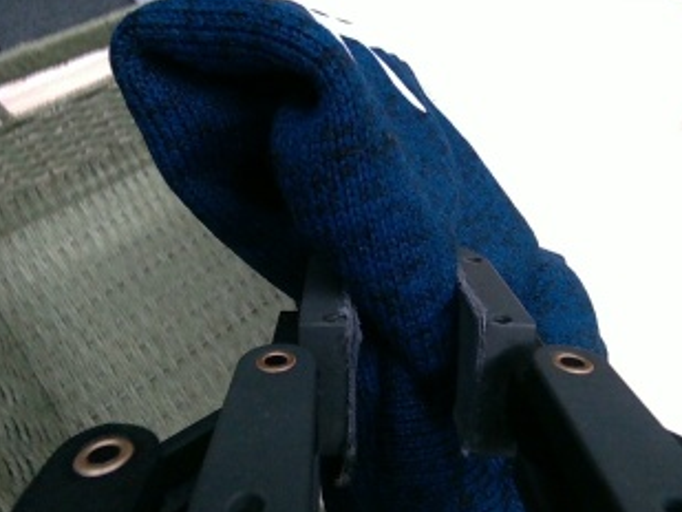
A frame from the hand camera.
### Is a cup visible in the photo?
No, there is no cup visible.

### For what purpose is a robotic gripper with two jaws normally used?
It is normally used for grasping and moving objects.

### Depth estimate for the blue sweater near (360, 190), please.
~8.2cm

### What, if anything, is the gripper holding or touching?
The gripper is holding a piece of dark blue knitted fabric between its jaws.

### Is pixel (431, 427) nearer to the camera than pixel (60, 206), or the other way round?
pixel (431, 427)

